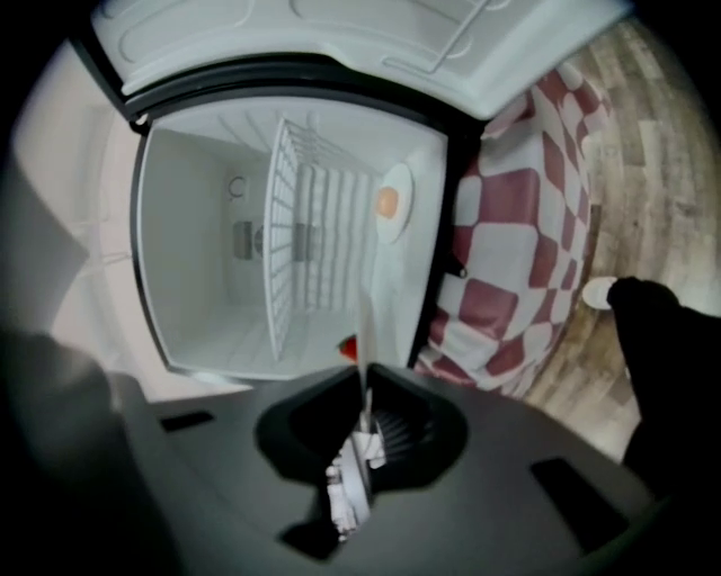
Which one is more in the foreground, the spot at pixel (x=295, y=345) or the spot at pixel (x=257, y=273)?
The spot at pixel (x=295, y=345)

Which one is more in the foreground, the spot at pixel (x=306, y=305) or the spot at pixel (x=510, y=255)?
The spot at pixel (x=510, y=255)

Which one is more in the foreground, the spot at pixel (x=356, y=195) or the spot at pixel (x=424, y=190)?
The spot at pixel (x=424, y=190)

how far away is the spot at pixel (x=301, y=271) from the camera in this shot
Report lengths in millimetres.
386mm

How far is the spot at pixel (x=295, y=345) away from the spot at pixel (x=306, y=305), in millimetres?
137mm

